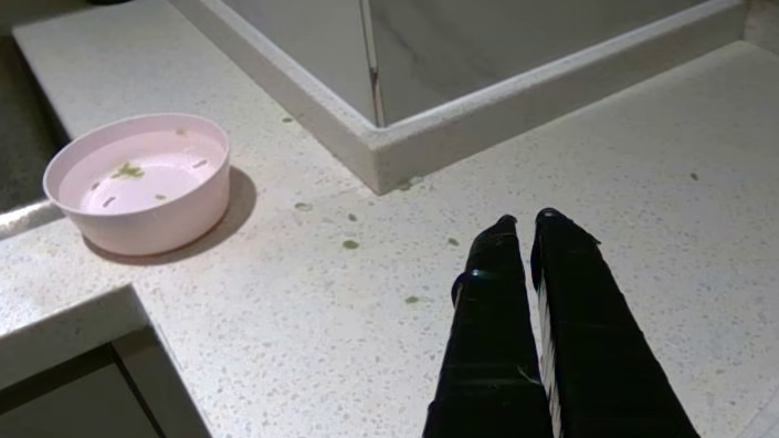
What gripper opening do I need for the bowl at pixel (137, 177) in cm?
Approximately 11.9 centimeters.
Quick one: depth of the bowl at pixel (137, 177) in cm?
Approximately 51.6 centimeters.
